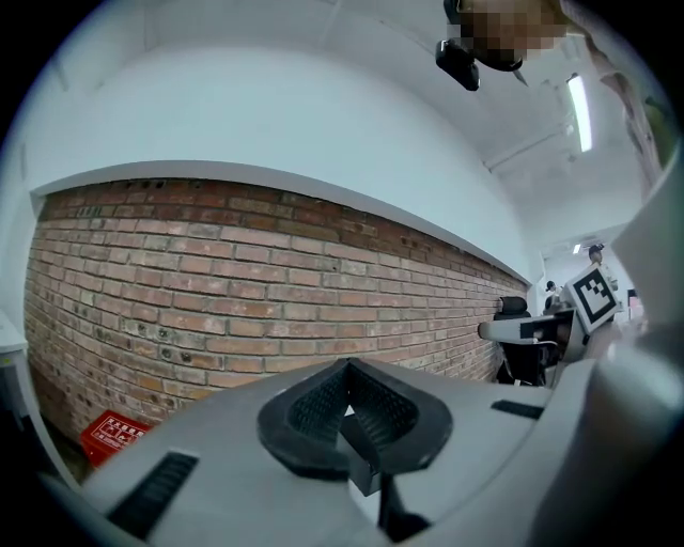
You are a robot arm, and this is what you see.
pixel column 206, row 237 camera range: 418 millimetres
dist pixel column 362, row 420 to pixel column 206, row 237: 603 millimetres
pixel column 346, row 250 vs pixel column 236, row 241 closest: Pixel column 236, row 241
distant one of pixel column 362, row 420, pixel column 356, row 131: Pixel column 356, row 131
nearest pick (pixel column 464, row 150, pixel column 374, row 146): Pixel column 374, row 146
true distance pixel column 356, row 131 to pixel column 464, row 150: 1363 millimetres
measured distance pixel column 236, row 241 to pixel column 346, row 250: 386 millimetres
